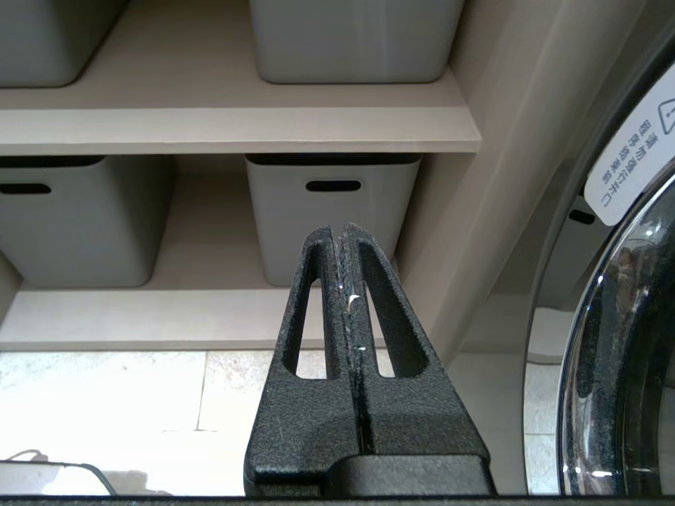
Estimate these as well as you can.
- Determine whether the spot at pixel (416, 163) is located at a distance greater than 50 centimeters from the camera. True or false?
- True
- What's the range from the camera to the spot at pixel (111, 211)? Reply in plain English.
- Close to 65.8 centimeters.
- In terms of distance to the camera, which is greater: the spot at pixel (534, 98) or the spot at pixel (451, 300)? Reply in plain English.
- The spot at pixel (451, 300) is more distant.
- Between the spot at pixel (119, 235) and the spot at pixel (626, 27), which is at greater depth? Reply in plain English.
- It would be the spot at pixel (119, 235).
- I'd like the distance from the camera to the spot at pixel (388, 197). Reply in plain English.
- Approximately 67.6 centimeters.
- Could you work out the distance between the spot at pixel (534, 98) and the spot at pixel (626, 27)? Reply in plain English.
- It comes to 7.6 centimeters.
